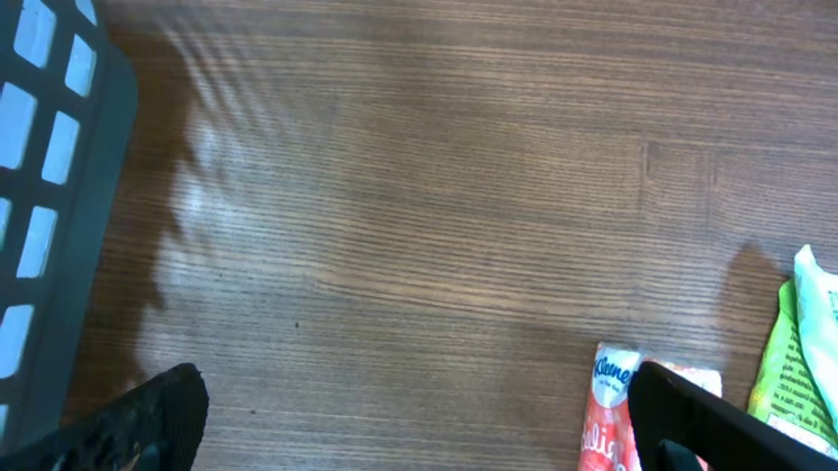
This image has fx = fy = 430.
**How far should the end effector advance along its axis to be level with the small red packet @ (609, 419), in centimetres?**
Around 5.4 cm forward.

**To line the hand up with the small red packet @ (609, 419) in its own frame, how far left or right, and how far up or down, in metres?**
To line the gripper up with the small red packet @ (609, 419) in its own frame, it should move 0.079 m right and 0.073 m down.

